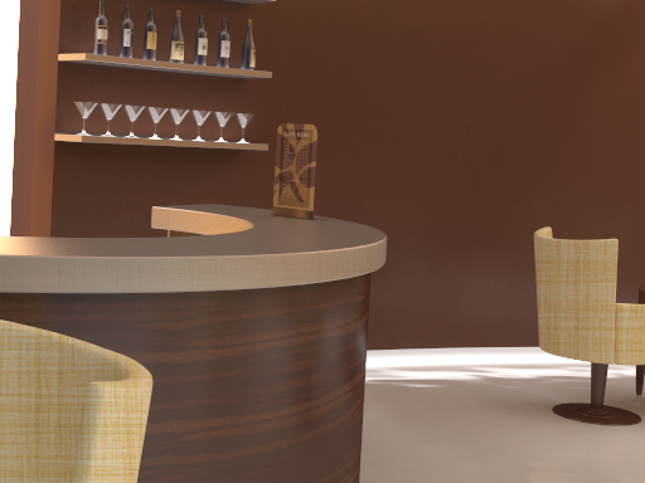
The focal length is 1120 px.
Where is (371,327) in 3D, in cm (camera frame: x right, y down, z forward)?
(31, 56, 734)

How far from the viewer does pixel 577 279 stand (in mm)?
6012

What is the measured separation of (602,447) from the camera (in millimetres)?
5691

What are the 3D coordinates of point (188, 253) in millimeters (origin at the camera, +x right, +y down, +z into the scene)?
(-386, 34, 3202)

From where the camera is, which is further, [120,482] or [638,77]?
[638,77]

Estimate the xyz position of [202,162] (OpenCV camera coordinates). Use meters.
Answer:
(-0.71, -0.46, 6.52)

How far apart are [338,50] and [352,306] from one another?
344 centimetres

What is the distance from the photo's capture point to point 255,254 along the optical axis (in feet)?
10.7

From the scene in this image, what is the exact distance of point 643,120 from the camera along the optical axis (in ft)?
26.1

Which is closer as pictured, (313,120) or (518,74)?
(313,120)

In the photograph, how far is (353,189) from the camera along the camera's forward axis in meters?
7.16

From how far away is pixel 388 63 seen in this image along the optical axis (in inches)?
283

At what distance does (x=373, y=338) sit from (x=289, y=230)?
3.25m

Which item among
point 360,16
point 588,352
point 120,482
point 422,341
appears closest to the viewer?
point 120,482

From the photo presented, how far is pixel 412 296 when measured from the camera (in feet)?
24.5

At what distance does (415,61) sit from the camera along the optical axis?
23.9ft

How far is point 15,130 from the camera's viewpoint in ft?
23.5

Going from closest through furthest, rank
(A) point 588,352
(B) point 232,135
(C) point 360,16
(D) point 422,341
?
(A) point 588,352 → (B) point 232,135 → (C) point 360,16 → (D) point 422,341

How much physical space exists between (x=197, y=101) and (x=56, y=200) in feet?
3.54

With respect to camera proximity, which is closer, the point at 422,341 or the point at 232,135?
the point at 232,135

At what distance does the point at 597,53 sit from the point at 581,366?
7.09ft

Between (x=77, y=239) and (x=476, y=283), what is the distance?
461 cm

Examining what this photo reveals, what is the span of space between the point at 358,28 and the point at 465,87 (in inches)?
35.2
